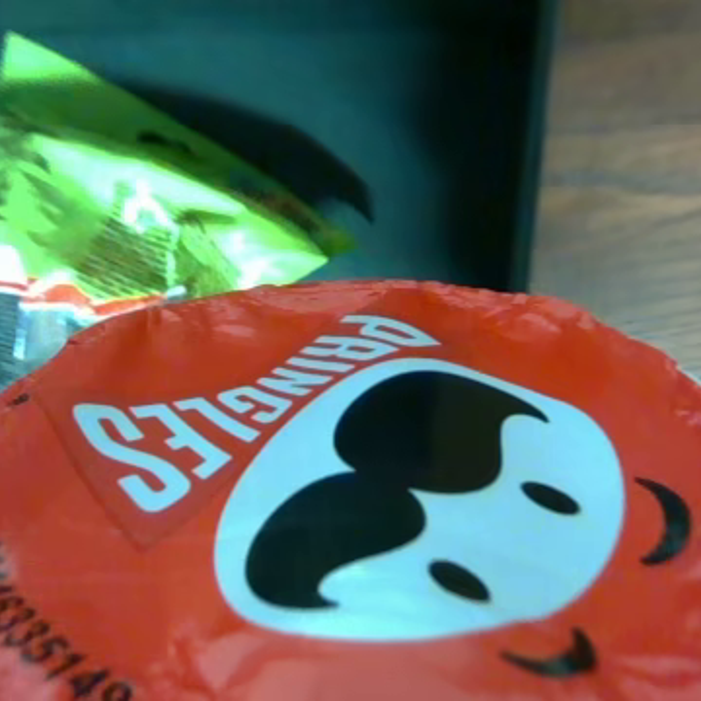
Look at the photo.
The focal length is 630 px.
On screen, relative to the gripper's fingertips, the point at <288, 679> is lower.
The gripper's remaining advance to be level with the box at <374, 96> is 5.6 in.
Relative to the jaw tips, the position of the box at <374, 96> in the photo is higher.
